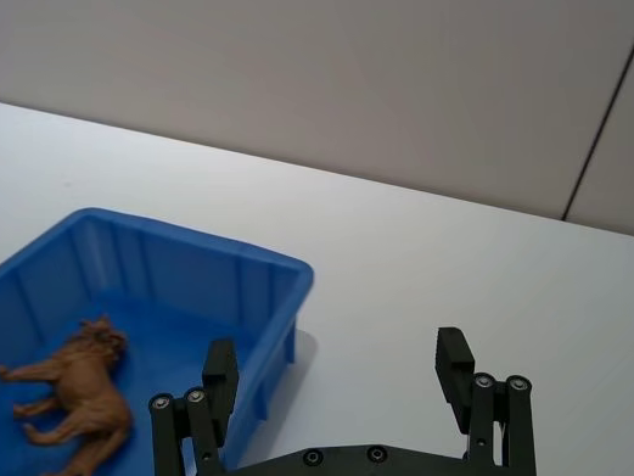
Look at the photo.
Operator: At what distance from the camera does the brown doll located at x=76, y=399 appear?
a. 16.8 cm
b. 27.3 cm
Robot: b.
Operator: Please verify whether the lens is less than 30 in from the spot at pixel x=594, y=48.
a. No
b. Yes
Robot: b.
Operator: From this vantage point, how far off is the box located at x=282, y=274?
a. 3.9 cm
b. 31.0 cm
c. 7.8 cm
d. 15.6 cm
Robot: b.
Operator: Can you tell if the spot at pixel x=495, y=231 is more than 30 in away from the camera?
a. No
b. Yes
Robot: a.
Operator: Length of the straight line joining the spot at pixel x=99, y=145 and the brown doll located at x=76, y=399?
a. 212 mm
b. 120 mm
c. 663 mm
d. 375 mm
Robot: d.
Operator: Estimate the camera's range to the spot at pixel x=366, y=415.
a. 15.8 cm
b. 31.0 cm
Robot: b.
